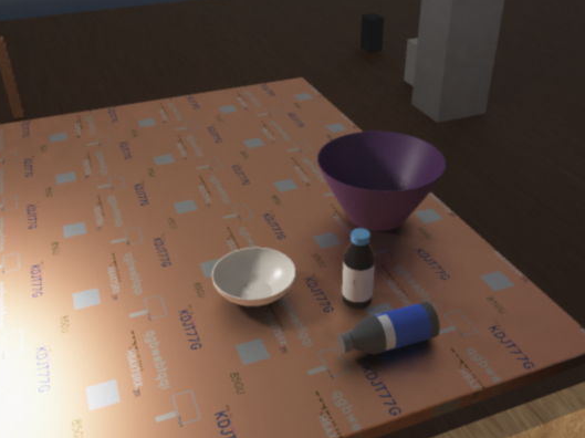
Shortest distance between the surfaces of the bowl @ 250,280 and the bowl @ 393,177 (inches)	6.7
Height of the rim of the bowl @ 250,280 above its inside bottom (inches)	1.7
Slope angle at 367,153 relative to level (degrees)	64
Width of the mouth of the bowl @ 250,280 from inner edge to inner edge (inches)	5.6
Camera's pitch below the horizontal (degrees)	34
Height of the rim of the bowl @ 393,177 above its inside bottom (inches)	5.0
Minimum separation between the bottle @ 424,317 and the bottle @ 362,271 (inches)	2.4
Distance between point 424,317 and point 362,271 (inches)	4.9
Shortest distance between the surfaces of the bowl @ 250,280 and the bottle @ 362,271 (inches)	3.2
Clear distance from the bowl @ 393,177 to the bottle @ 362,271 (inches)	5.0
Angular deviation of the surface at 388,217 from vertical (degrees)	29
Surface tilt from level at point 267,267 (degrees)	40
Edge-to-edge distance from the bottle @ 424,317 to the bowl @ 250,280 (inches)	5.0
